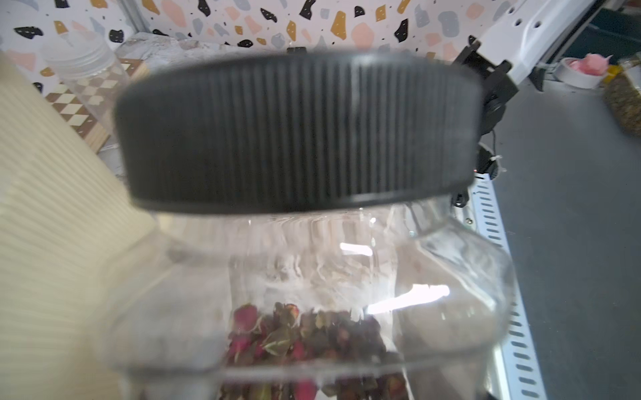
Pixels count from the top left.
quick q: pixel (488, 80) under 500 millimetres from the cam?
Yes
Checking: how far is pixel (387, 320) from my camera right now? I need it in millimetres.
94
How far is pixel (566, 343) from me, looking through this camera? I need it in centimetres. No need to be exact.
27
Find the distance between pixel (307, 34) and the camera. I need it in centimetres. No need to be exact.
56
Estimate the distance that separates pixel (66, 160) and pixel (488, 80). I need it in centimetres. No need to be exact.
42
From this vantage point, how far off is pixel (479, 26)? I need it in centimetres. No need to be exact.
50
